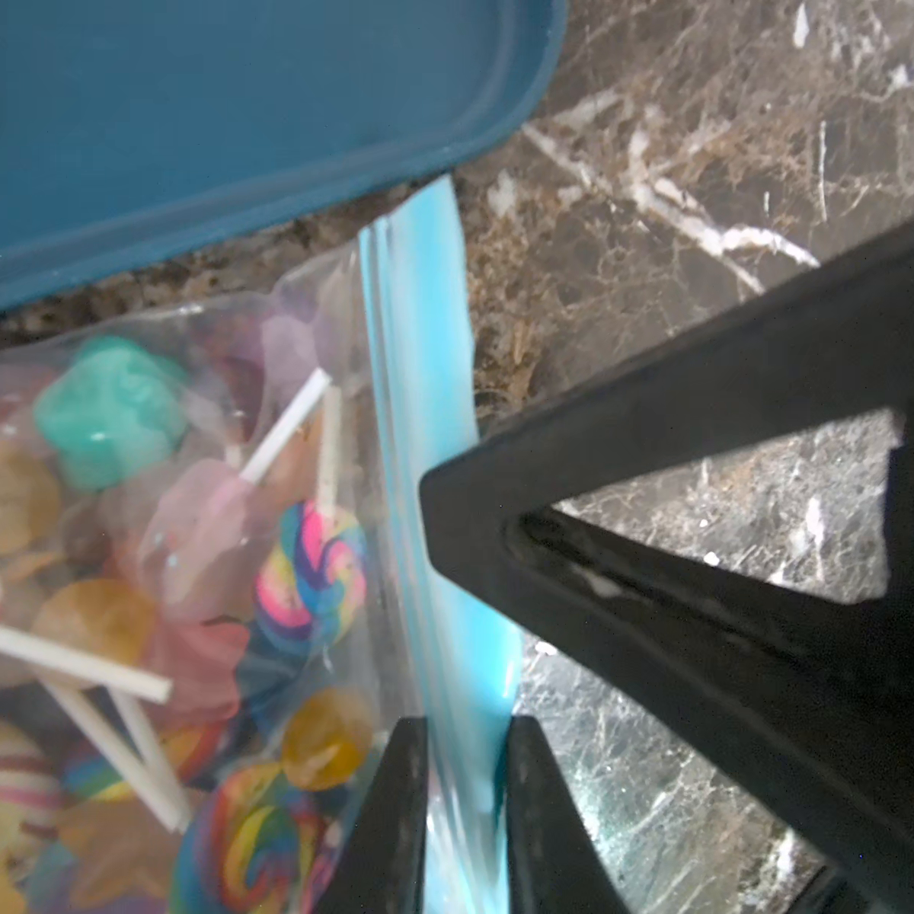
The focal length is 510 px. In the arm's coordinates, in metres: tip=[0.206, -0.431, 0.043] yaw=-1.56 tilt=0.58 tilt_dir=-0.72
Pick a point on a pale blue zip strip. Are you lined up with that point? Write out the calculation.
Pale blue zip strip: pixel (478, 671)
Going straight down, the gripper lands at: (463, 746)
Gap right in the picture ≈ 0.001 m
Gap up in the picture ≈ 0.015 m
Picture right, in the arm's axes = (cos(yaw), sin(yaw)) = (cos(-1.56), sin(-1.56)) = (0.011, -1.000)
Picture up, in the arm's axes = (-sin(yaw), cos(yaw)) = (1.000, 0.011)
Move = gap right × picture right + gap up × picture up = 0.001 × (0.011, -1.000) + 0.015 × (1.000, 0.011) = (0.015, -0.001) m
Goal = tip + move = (0.206, -0.431) + (0.015, -0.001) = (0.221, -0.432) m
Distance to move = √(0.015² + (-0.001)²) = 0.015 m
Lined up (within 0.02 m)? 0.015 < 0.02, so yes
